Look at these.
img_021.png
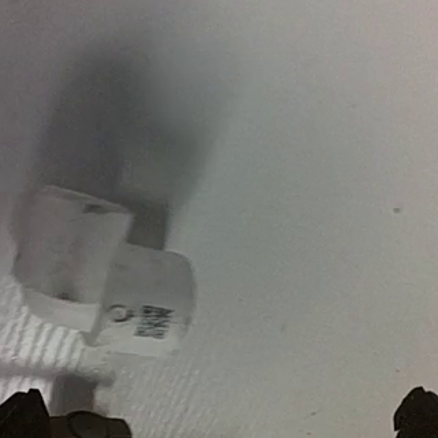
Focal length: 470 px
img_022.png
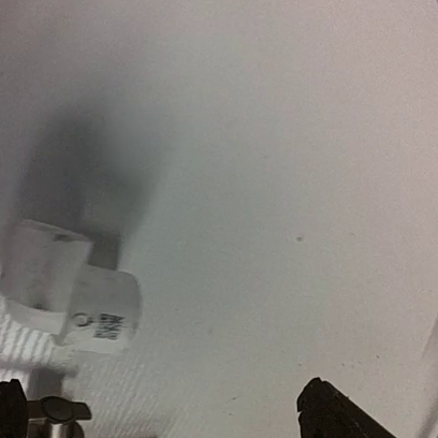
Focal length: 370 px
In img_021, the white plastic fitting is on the left.
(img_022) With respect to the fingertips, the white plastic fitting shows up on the left side of the frame.
